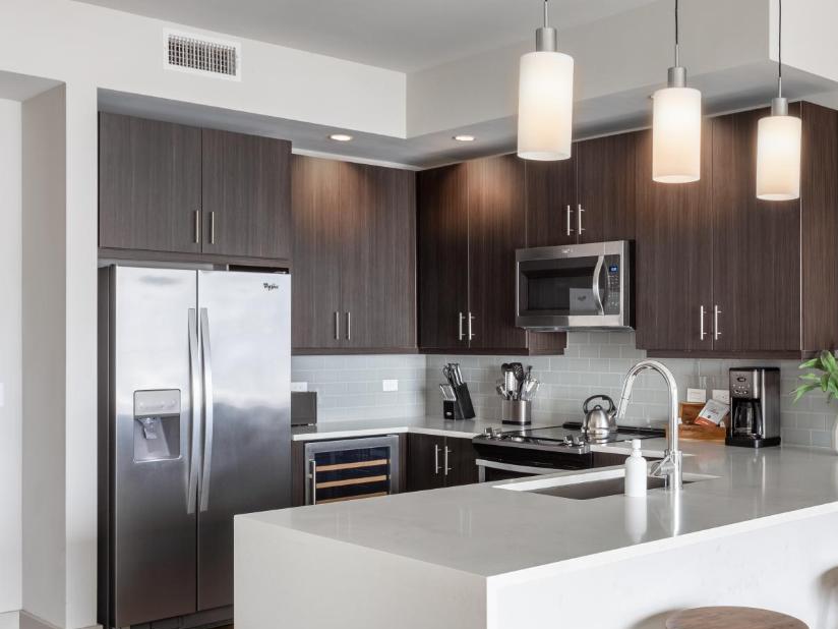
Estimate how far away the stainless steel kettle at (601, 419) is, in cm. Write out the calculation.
Opposite edges: (599, 394), (599, 439)
Real size ~ 23.3 cm
Size in the image = 439 - 394 = 45 px
Focal length ~ 970 px
Distance = focal length * real size / size in the image = 970 * 23.3 / 45 = 502.2 cm
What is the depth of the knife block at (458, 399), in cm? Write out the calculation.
Opposite edges: (458, 383), (458, 420)
Real size ~ 22.6 cm
Size in the image = 420 - 383 = 37 px
Distance = focal length * real size / size in the image = 970 * 22.6 / 37 = 592.5 cm
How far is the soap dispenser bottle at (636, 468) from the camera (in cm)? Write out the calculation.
Opposite edges: (636, 438), (636, 498)
Real size ~ 18.0 cm
Size in the image = 498 - 438 = 60 px
Distance = focal length * real size / size in the image = 970 * 18.0 / 60 = 291.0 cm
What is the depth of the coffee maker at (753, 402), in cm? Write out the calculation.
Opposite edges: (756, 366), (753, 447)
Real size ~ 37.1 cm
Size in the image = sqrt((756 - 753)**2 + (447 - 366)**2) = 81 px
Distance = focal length * real size / size in the image = 970 * 37.1 / 81 = 444.3 cm
